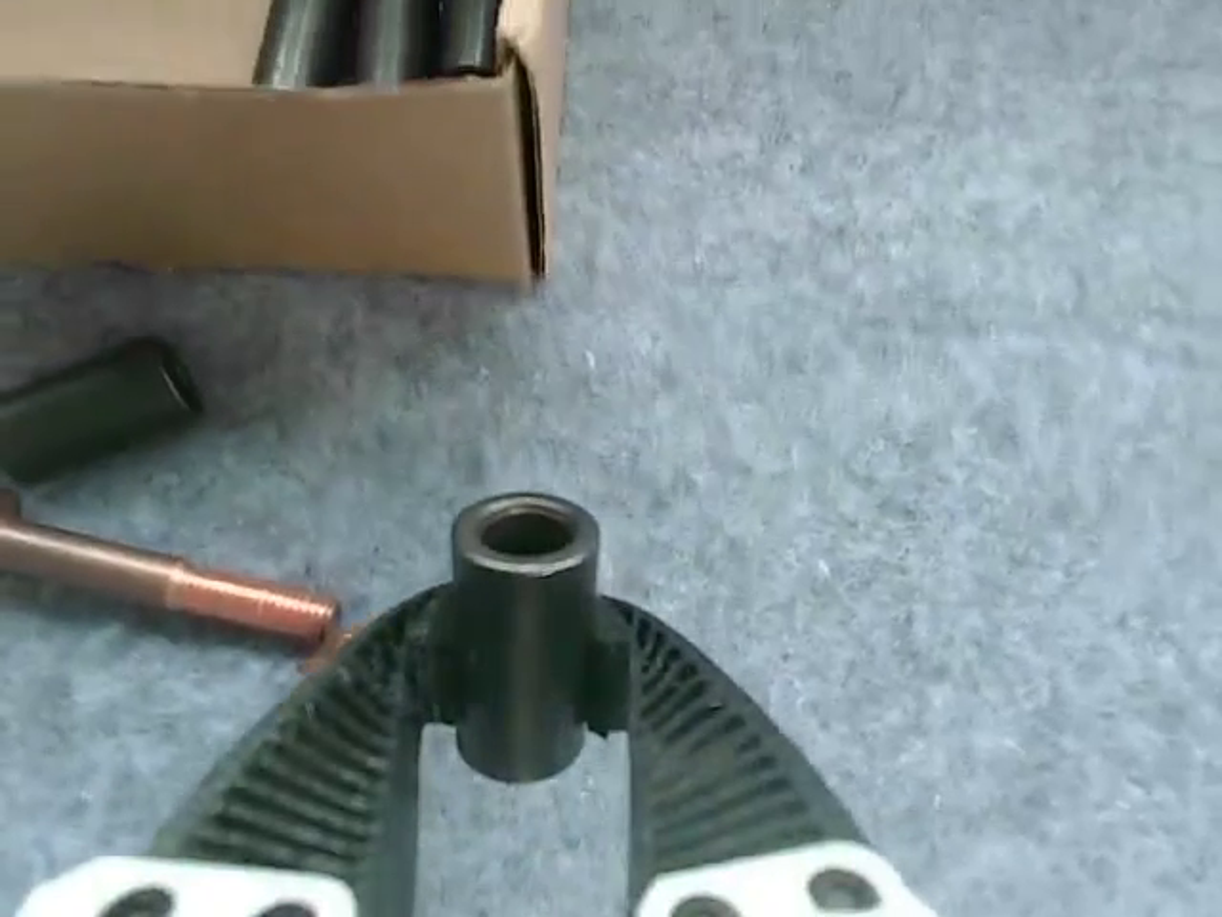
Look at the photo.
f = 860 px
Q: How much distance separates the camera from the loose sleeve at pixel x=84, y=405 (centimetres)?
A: ~16.3cm
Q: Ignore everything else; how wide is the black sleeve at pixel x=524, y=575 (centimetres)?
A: ~2.0cm
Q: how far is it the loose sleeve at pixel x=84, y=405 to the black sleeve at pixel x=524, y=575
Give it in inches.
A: ~4.4in
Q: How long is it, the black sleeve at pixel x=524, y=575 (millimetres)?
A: ~38mm
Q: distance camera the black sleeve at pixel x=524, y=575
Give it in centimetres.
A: ~10.1cm
